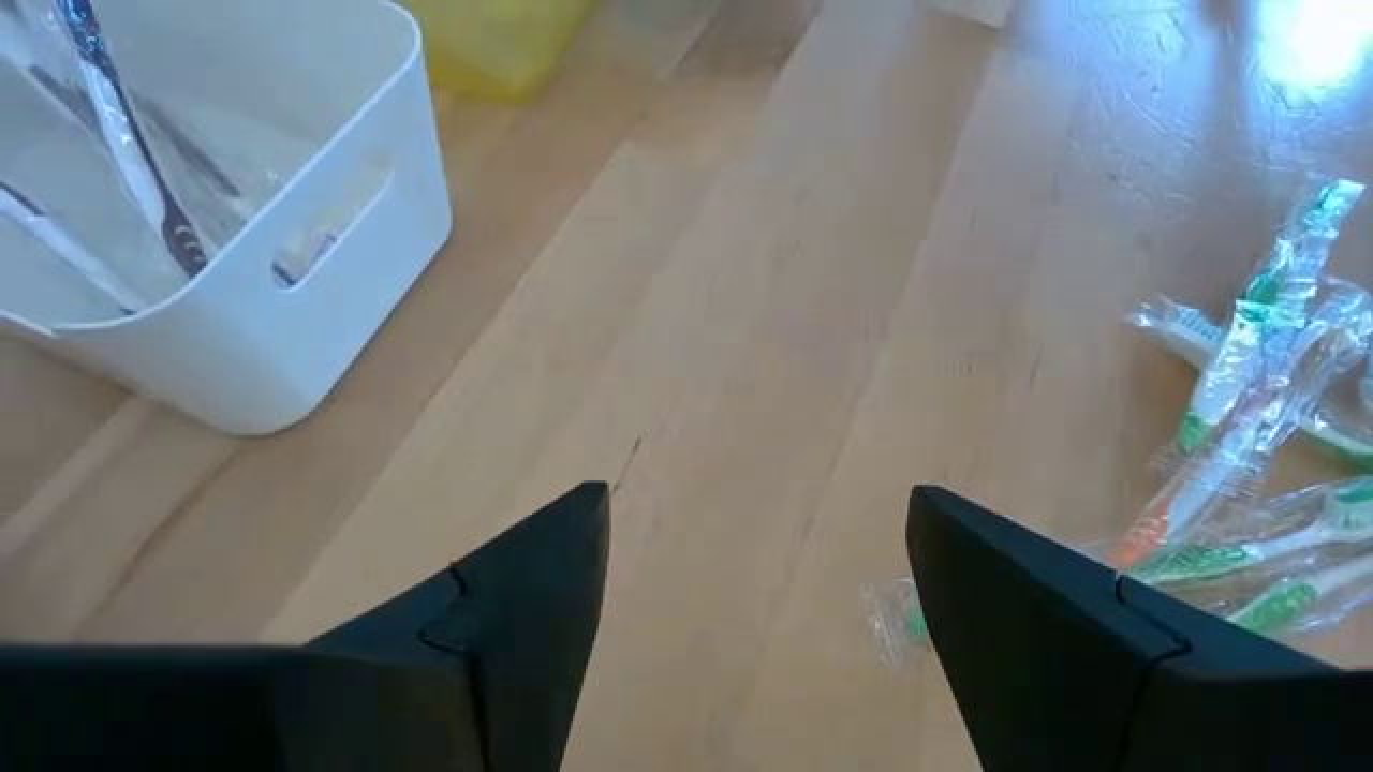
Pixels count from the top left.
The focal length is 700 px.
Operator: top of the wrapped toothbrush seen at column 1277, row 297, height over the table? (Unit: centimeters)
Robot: 1.5
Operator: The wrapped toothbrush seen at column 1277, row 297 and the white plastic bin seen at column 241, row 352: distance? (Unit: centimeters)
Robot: 37.8
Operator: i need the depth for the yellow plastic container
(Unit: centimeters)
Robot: 30.7
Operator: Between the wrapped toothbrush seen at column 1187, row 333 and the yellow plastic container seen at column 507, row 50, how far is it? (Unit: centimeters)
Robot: 31.0
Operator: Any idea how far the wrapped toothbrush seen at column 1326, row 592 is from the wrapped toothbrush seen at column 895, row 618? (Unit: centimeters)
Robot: 14.8
